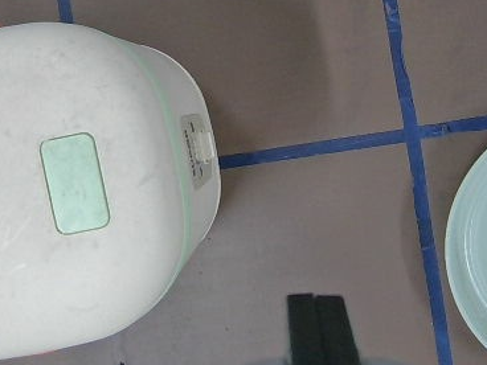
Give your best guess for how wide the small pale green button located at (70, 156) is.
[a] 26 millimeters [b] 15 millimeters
a

